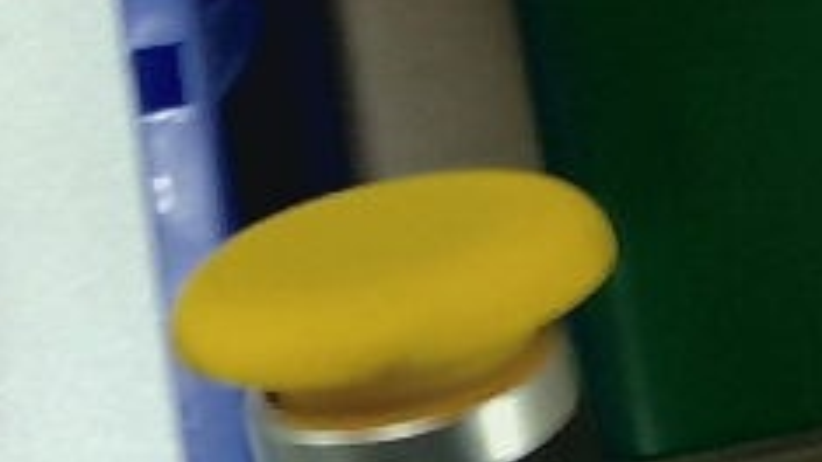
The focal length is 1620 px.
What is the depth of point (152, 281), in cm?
38.5
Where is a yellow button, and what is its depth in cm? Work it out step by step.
Location: (397, 299)
Opposite edges: (175, 333), (611, 267)
Size in pixels = √((611 - 175)² + (333 - 267)²) = 441 px
Physical size ≈ 4.3 cm
Distance = focal length · physical size / size in pixels = 1620 · 4.3 / 441 = 15.8 cm
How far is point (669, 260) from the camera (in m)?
0.336
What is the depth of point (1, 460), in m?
0.388
